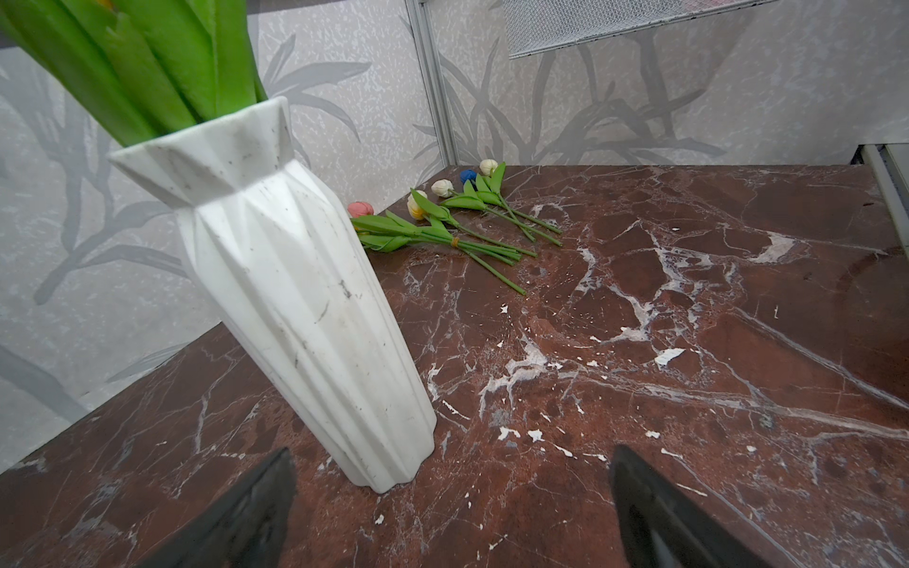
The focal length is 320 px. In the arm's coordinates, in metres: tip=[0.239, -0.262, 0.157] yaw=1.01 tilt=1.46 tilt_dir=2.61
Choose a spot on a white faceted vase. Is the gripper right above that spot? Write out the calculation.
White faceted vase: pixel (276, 257)
Where the gripper would land: below the image
Gap right in the image ≈ -0.070 m
Gap up in the image ≈ 0.076 m
Image right, in the arm's axes = (cos(yaw), sin(yaw)) = (cos(1.01), sin(1.01)) = (0.532, 0.847)
Image up, in the arm's axes = (-sin(yaw), cos(yaw)) = (-0.847, 0.532)
Move = gap right * image right + gap up * image up = -0.070 * (0.532, 0.847) + 0.076 * (-0.847, 0.532) = (-0.102, -0.019) m
New position = tip + move = (0.239, -0.262) + (-0.102, -0.019) = (0.137, -0.281) m
Distance to move = sqrt((-0.102)^2 + (-0.019)^2) = 0.104 m
Lined up (within 0.02 m)? 0.104 >= 0.02, so no
